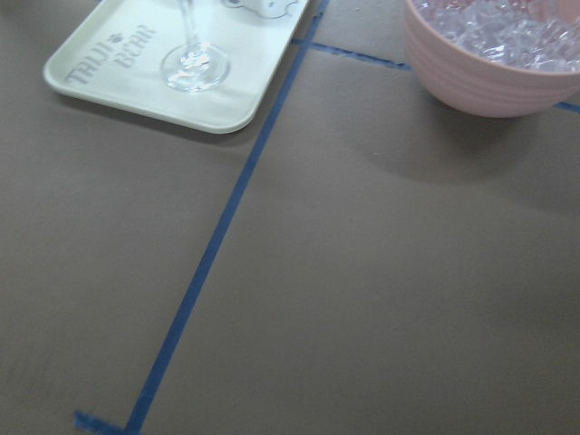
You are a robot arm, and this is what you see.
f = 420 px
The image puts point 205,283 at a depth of 13 inches.
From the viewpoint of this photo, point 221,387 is 12 inches away.
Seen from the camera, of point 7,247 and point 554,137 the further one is point 554,137.
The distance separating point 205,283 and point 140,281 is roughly 2 inches.
